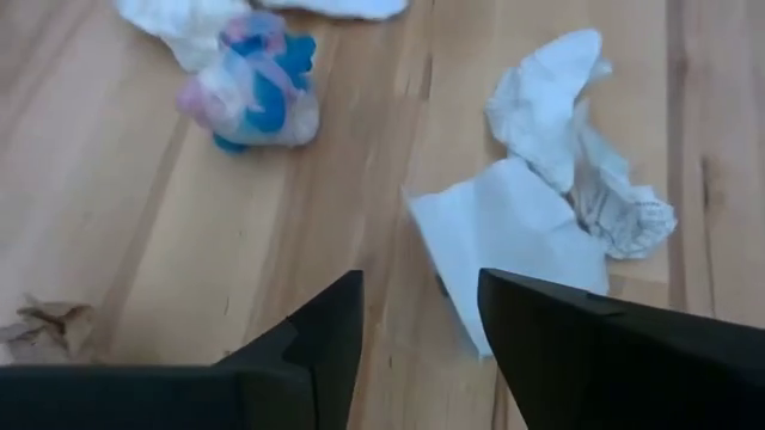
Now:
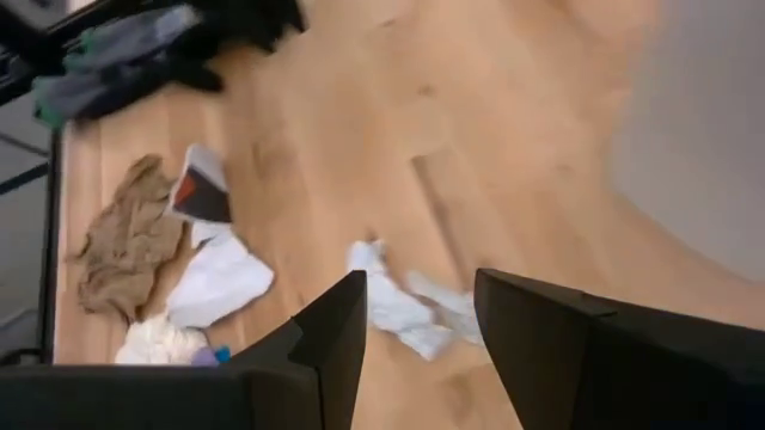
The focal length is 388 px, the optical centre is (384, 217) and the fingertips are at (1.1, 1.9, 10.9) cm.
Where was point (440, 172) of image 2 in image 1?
[700, 22]
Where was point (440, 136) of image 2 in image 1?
out of view
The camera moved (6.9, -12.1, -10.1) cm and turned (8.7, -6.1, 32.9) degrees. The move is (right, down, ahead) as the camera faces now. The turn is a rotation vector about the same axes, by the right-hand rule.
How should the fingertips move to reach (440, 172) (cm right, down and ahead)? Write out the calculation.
In image 1: (700, 22)
Lens distortion: small
Without the rotation = (700, 22) rotated by (-8.7, 6.1, -32.9) degrees = (594, -67)
Parallax in y = -67 - 172 = -239 px
Pixels from centre = -67 - 217 = -284 px
Depth = (focal length × move down - pixels from centre × move ahead) / parallax = (388 × (-12.1) - (-284) × (-10.1)) / (-239) = (-4694.8 - 2868.4) / (-239) = -7563.2 / (-239) = 31.6 cm
Right of the camera = (x - centre x) × depth / focal length = (440 - 384) × 31.6 / 388 = 4.6 cm
Down from the camera = (y - centre y) × depth / focal length = (172 - 217) × 31.6 / 388 = -3.7 cm
From the fingertips = (right, down, depth) - fingertips = (4.6, -3.7, 31.6) - (1.1, 1.9, 10.9) = (3.5, -5.6, 20.7) cm
Is that point where the fingertips would close? no
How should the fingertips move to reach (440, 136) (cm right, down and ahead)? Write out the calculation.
In image 1: out of view, so can't triangulate
Estimated depth ≈ 32.4 cm
Right of the camera = (x - centre x) × depth / focal length = (440 - 384) × 32.4 / 388 = 4.7 cm
Down from the camera = (y - centre y) × depth / focal length = (136 - 217) × 32.4 / 388 = -6.8 cm
From the fingertips = (right, down, depth) - fingertips = (4.7, -6.8, 32.4) - (1.1, 1.9, 10.9) = (3.6, -8.7, 21.5) cm
Is that point where the fingertips would close? no
